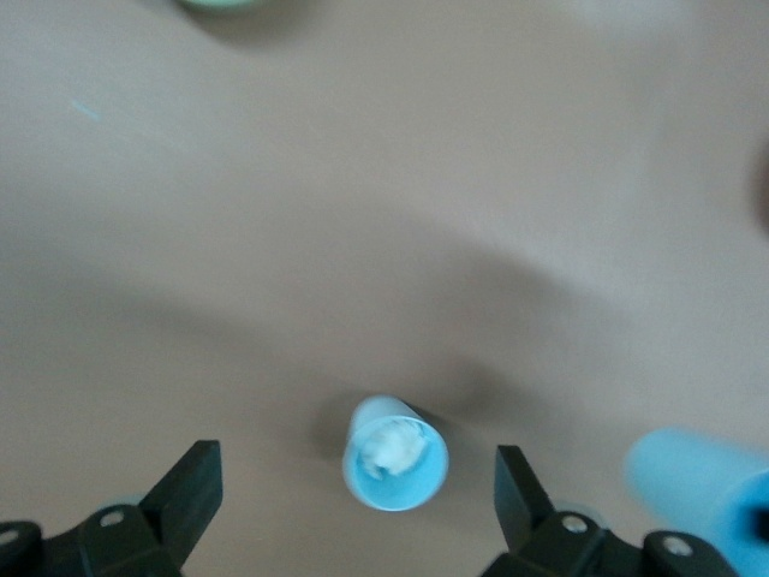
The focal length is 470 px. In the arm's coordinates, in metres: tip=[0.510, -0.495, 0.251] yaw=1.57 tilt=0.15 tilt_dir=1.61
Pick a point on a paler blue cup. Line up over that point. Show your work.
Paler blue cup: at (722, 507)
Spot straight below the gripper: (333, 341)
Offset right in the image ≈ 0.305 m
Offset up in the image ≈ -0.132 m
Image right, in the arm's axes = (cos(yaw), sin(yaw)) = (cos(1.57), sin(1.57)) = (0.001, 1.000)
Image up, in the arm's axes = (-sin(yaw), cos(yaw)) = (-1.000, 0.001)
Move = offset right · image right + offset up · image up = 0.305 · (0.001, 1.000) + (-0.132) · (-1.000, 0.001) = (0.132, 0.305) m
Goal = tip + move = (0.510, -0.495) + (0.132, 0.305) = (0.642, -0.190) m
Distance to move = √(0.132² + 0.305²) = 0.332 m
Lined up to begin with (within 0.02 m)? 0.332 ≥ 0.02, so no
